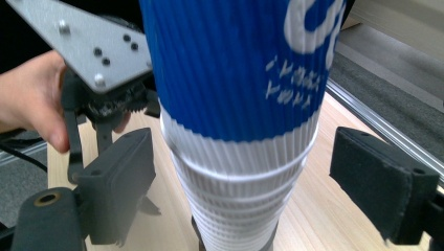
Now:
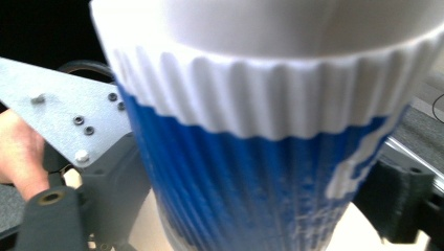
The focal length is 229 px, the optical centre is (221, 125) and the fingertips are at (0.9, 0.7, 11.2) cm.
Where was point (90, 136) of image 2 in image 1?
[107, 67]
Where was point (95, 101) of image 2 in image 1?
[112, 39]
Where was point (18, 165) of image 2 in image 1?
[35, 108]
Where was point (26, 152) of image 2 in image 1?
[43, 97]
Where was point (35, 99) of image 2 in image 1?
[62, 28]
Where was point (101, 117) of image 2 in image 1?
[116, 53]
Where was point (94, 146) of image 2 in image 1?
[110, 75]
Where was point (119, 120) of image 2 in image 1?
[132, 58]
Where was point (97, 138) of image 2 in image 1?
[113, 69]
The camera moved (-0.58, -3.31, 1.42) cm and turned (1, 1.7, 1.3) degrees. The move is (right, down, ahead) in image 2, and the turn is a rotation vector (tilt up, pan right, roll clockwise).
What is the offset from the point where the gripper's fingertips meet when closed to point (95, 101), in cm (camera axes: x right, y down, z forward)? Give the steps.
Same point in image 1: (112, 39)
Lens distortion: small
Corrected for the turn = (112, 39) rotated by (-1, -1.7, -1.3) degrees = (102, 45)
Disparity in y = 45 - 101 = -56 px
Pixels from centre = 45 - 125 = -80 px
Depth = (focal length * move down - pixels from centre * move ahead) / disparity = (229 * (-3.31) - (-80) * 1.42) / (-56) = (-757.99 - (-113.6)) / (-56) = -644.39 / (-56) = 11.5 cm
Right of the camera = (x - centre x) * depth / focal length = (95 - 221) * 11.5 / 229 = -6.3 cm
Down from the camera = (y - centre y) * depth / focal length = (101 - 125) * 11.5 / 229 = -1.2 cm
Offset = (right, down, depth) - fingertips = (-6.3, -1.2, 11.5) - (0.9, 0.7, 11.2) = (-7.2, -1.9, 0.3) cm
Would closing now pinch that exact spot? no
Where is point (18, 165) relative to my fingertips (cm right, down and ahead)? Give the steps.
Same point in image 1: (35, 108)
Lens distortion: small
Corrected for the turn = (35, 108) rotated by (-1, -1.7, -1.3) degrees = (23, 116)
Disparity in y = 116 - 165 = -49 px
Pixels from centre = 116 - 125 = -9 px
Depth = (focal length * move down - pixels from centre * move ahead) / disparity = (229 * (-3.31) - (-9) * 1.42) / (-49) = (-757.99 - (-12.78)) / (-49) = -745.21 / (-49) = 15.2 cm
Right of the camera ~ -13.7 cm
Down from the camera ~ 2.7 cm
Offset = (right, down, depth) - fingertips = (-13.7, 2.7, 15.2) - (0.9, 0.7, 11.2) = (-14.6, 2.0, 4.0) cm
Would closing now pinch that exact spot? no
